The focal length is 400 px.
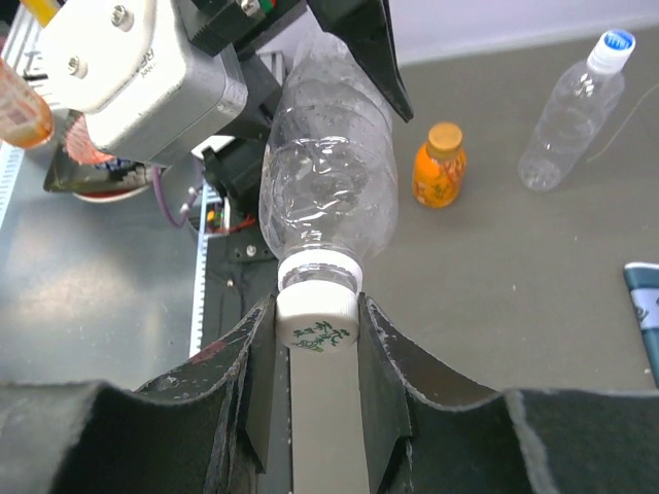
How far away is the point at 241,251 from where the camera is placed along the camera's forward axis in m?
0.56

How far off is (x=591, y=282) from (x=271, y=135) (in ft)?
1.53

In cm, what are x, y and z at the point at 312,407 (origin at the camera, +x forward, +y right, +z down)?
(47.3, -2.0, 18.4)

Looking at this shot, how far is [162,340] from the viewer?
0.53 meters

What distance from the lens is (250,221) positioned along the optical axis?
0.57 metres

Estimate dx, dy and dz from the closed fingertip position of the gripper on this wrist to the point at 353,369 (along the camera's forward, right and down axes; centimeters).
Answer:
(33.6, 3.3, 12.4)

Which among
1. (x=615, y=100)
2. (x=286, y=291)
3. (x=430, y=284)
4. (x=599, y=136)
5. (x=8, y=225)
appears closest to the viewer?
(x=286, y=291)

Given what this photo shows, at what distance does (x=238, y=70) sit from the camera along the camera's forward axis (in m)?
0.11

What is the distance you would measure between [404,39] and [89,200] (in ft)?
1.94

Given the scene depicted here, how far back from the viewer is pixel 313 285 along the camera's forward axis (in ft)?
0.43

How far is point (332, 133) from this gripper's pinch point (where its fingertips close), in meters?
0.07

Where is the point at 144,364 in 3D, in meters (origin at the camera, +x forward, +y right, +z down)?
(0.519, -0.239, 0.148)

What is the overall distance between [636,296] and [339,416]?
372mm

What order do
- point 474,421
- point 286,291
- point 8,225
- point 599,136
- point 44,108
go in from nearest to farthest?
point 474,421 → point 286,291 → point 599,136 → point 8,225 → point 44,108

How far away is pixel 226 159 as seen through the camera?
462mm

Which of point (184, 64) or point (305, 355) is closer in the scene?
point (184, 64)

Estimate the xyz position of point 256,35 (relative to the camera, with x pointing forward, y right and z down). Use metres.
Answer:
(0.152, -0.027, -0.081)

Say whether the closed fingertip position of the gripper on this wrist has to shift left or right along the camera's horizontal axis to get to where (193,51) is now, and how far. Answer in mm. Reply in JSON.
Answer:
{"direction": "left", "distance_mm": 29}

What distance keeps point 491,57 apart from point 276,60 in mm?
368

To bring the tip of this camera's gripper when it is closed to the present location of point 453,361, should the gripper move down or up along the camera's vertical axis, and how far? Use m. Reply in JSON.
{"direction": "down", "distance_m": 0.111}

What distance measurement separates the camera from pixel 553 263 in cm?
50.3

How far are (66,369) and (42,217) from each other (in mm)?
263

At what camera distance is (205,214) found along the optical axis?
603 mm

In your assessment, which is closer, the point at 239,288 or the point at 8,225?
the point at 239,288

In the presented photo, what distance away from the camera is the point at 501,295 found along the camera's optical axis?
0.50m
